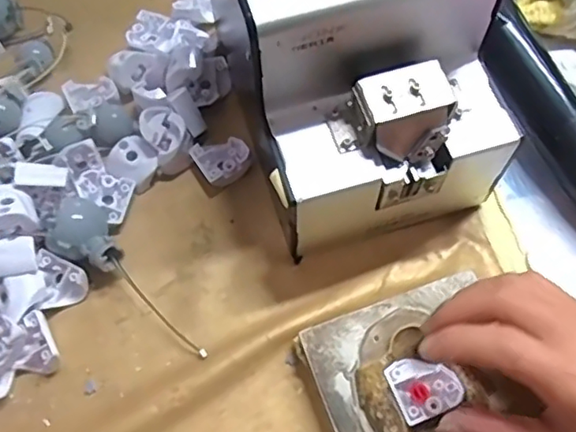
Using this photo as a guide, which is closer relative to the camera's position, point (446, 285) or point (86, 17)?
point (446, 285)

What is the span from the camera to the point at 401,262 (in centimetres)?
36.6

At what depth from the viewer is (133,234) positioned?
0.384m

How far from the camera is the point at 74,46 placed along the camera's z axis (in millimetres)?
474

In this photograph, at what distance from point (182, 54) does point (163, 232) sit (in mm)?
128

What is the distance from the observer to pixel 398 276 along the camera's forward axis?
36.2 centimetres

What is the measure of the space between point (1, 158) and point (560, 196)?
1.148 feet

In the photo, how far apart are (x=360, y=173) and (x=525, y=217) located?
5.35 inches

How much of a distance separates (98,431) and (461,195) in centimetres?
24.5

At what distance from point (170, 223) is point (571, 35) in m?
0.303

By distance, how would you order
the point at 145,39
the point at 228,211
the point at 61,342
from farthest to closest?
the point at 145,39
the point at 228,211
the point at 61,342

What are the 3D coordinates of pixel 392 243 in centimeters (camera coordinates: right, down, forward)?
(6.3, 1.6, 37.2)

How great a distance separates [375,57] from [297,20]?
7.0 cm

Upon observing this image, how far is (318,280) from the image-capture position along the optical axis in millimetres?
364

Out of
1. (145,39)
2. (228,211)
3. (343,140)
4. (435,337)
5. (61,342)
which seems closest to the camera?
(435,337)

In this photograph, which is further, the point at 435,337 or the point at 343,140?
the point at 343,140

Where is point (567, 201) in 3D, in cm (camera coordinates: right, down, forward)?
(17.2, -0.9, 37.8)

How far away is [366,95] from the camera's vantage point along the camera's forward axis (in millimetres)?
302

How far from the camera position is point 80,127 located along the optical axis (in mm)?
402

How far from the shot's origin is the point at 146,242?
1.252 ft

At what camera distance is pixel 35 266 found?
35.3 cm

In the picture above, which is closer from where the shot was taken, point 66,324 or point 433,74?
point 433,74

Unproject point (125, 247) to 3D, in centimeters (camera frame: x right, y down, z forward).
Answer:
(-10.0, 1.9, 38.0)
